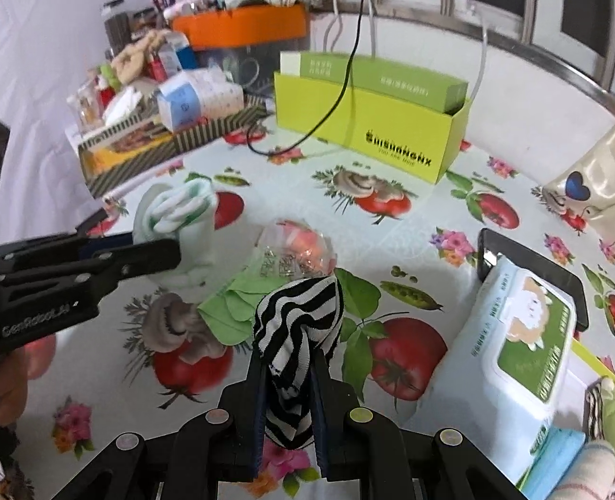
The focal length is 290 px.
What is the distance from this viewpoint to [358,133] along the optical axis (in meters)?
0.37

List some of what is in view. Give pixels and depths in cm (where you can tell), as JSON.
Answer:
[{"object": "clear plastic packet", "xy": [300, 250]}, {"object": "green cloth", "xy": [233, 307], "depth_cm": 22.1}, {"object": "black phone", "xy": [534, 269]}, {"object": "black-and-white striped sock", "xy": [297, 321], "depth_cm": 11.2}]

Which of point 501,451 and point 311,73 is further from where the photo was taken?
point 311,73

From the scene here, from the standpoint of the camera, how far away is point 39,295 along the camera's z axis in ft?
0.25

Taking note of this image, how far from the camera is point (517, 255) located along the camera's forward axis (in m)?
0.26

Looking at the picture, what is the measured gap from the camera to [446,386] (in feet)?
0.44

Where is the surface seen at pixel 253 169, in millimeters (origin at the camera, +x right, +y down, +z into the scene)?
(-67, -104, 363)

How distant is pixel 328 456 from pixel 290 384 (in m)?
0.04

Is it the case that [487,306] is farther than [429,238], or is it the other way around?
[429,238]

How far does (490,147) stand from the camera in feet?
1.35

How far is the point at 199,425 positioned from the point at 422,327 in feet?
0.64

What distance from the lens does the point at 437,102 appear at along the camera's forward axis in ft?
0.91

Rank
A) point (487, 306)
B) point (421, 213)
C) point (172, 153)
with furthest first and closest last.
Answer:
point (172, 153), point (421, 213), point (487, 306)

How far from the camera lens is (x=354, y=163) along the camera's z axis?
0.37 m

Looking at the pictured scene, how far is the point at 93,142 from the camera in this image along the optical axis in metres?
0.46

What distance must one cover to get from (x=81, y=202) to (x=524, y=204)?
4.274 feet

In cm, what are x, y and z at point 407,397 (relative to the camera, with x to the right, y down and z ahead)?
(7.2, 10.0, 17.8)

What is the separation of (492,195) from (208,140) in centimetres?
43.1
